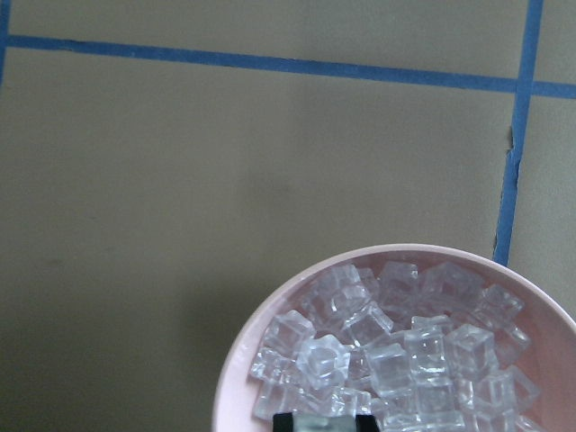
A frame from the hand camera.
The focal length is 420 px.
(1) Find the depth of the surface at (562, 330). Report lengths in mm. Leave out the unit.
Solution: 207
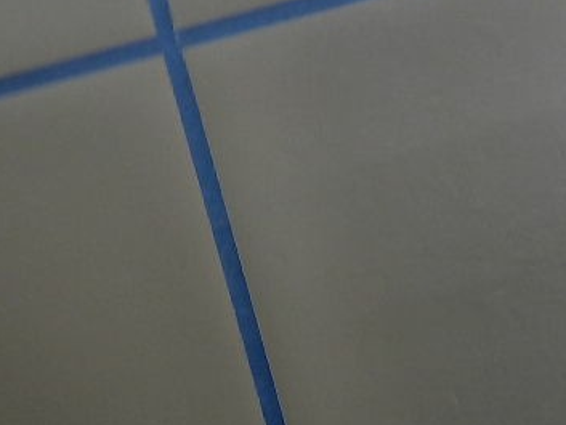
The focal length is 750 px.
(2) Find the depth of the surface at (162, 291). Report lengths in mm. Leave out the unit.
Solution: 375
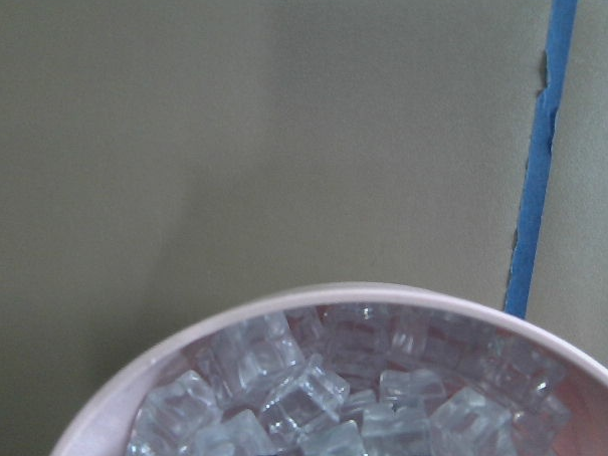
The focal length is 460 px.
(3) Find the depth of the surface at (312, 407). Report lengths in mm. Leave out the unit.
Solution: 171
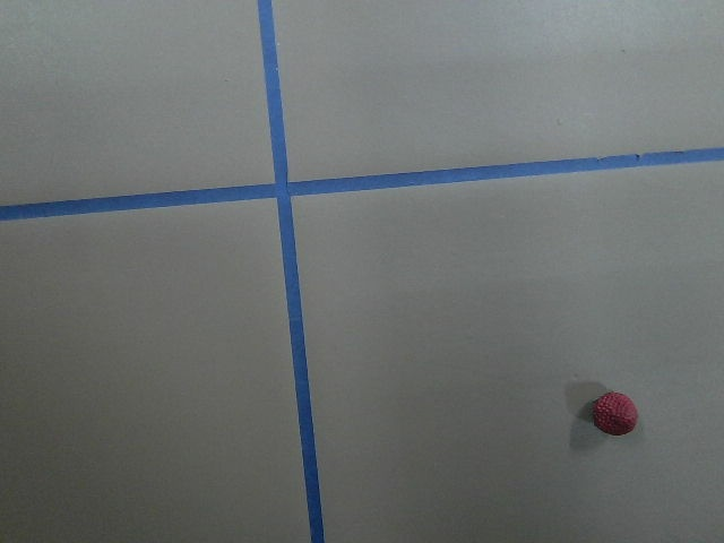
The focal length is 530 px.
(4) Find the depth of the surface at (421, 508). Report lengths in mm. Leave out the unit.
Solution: 391
